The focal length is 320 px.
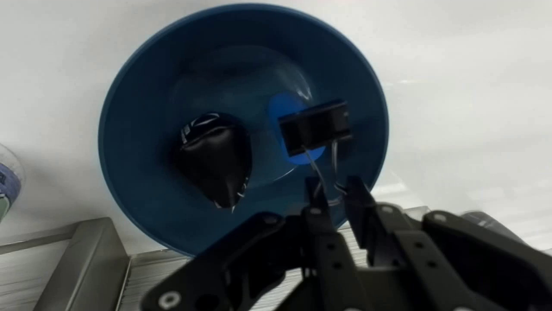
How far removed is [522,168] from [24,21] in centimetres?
46.1

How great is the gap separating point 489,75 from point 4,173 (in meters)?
0.39

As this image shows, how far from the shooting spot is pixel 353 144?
0.25m

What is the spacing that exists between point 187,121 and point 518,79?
0.29 meters

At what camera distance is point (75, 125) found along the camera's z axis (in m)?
0.23

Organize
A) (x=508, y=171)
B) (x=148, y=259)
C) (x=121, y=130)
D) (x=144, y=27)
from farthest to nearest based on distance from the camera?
1. (x=508, y=171)
2. (x=148, y=259)
3. (x=144, y=27)
4. (x=121, y=130)

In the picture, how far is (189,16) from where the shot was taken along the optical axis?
152 millimetres

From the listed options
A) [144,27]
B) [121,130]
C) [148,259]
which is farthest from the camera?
[148,259]

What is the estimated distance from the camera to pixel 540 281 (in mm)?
90

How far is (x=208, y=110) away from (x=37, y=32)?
0.12 metres

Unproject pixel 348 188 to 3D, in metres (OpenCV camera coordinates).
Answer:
(0.036, 0.016, 0.161)

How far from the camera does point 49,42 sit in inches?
8.10

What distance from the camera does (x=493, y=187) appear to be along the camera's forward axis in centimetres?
35.3

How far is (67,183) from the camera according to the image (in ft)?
0.84

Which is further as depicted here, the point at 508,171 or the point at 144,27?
the point at 508,171

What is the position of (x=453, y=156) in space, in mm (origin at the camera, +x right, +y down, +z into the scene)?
(176, -1, 319)

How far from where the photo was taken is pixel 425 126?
0.29 metres

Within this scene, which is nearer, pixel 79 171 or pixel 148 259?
pixel 79 171

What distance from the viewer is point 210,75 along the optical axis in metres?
0.23

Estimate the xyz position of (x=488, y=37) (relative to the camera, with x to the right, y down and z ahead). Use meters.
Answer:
(0.173, -0.099, 0.261)

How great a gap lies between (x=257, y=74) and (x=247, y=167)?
71 millimetres

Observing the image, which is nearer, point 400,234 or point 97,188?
point 400,234

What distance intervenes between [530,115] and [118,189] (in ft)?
1.21
